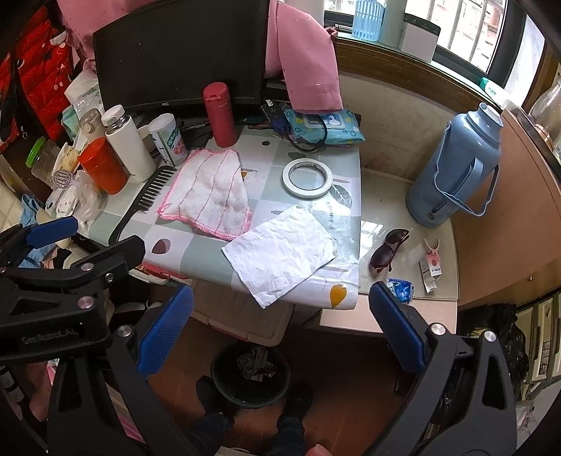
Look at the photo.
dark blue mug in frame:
N
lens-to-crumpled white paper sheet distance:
34.8 cm
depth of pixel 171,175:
44.7 cm
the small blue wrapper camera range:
42.6 cm
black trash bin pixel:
251,374
